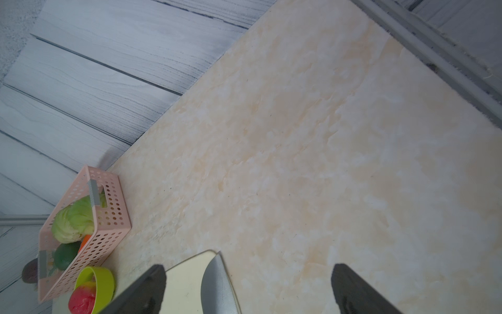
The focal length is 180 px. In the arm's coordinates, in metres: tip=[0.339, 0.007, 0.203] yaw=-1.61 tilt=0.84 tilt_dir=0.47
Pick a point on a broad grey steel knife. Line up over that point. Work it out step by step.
Broad grey steel knife: at (217, 292)
Going straight down, the gripper lands at: (311, 229)
Error right in the picture ~ -0.166 m
Error up in the picture ~ -0.106 m
Picture right, in the arm's axes = (cos(yaw), sin(yaw)) = (cos(-1.61), sin(-1.61)) = (-0.039, -0.999)
Picture up, in the arm's axes = (-sin(yaw), cos(yaw)) = (0.999, -0.039)
Move = error right * picture right + error up * picture up = -0.166 * (-0.039, -0.999) + (-0.106) * (0.999, -0.039) = (-0.099, 0.170) m
Target = tip + move = (0.339, 0.007) + (-0.099, 0.170) = (0.240, 0.177) m
Distance to move = sqrt((-0.099)**2 + 0.170**2) = 0.197 m
Lined up before the move (within 0.02 m)? 0.197 >= 0.02, so no
